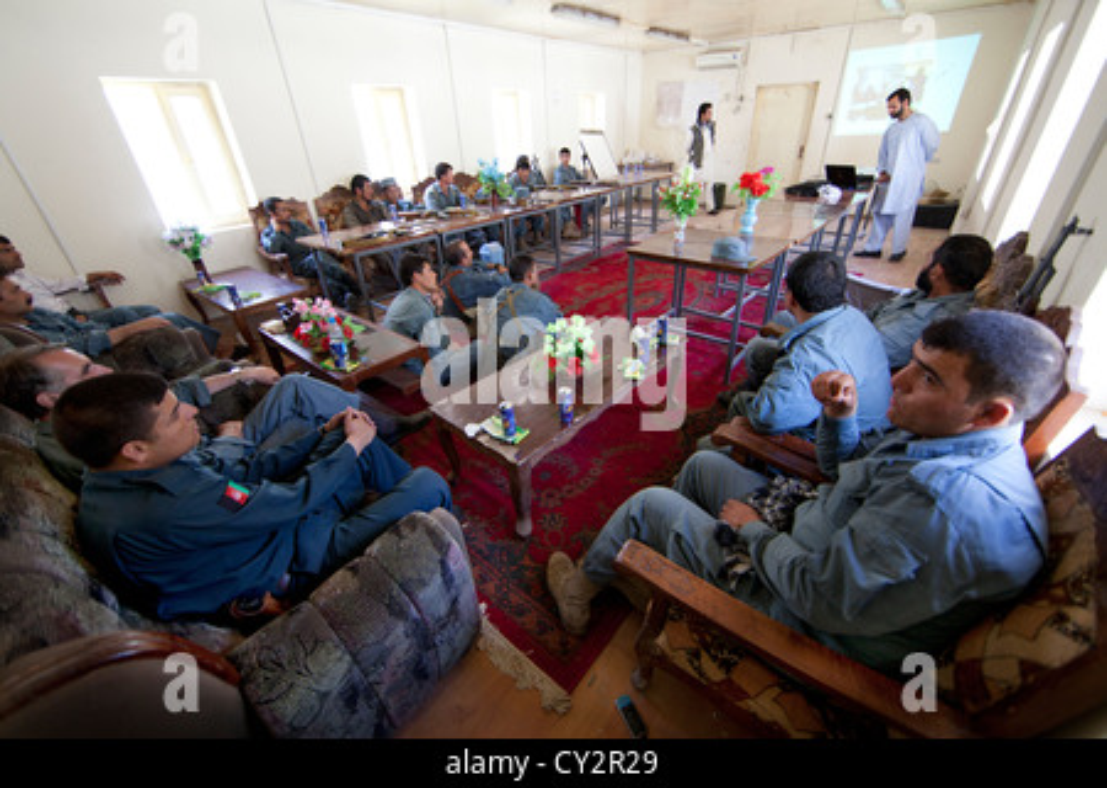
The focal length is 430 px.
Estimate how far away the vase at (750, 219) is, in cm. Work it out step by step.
Endpoints: (752, 197), (746, 236)
Physical span ~ 30.2 cm
Apparent span = sqrt((752 - 746)**2 + (236 - 197)**2) = 39 px
Distance = focal length * physical span / apparent span = 430 * 30.2 / 39 = 333.0 cm
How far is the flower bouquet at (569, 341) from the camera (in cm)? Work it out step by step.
Endpoints: (576, 314), (576, 374)
Physical span ~ 28.2 cm
Apparent span = 374 - 314 = 60 px
Distance = focal length * physical span / apparent span = 430 * 28.2 / 60 = 202.1 cm
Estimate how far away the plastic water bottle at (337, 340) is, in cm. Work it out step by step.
Endpoints: (335, 317), (342, 369)
Physical span ~ 30.3 cm
Apparent span = sqrt((342 - 335)**2 + (369 - 317)**2) = 52 px
Distance = focal length * physical span / apparent span = 430 * 30.3 / 52 = 250.6 cm
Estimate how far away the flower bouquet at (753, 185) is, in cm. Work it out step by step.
Endpoints: (735, 184), (775, 184)
Physical span ~ 29.1 cm
Apparent span = 775 - 735 = 40 px
Distance = focal length * physical span / apparent span = 430 * 29.1 / 40 = 312.8 cm
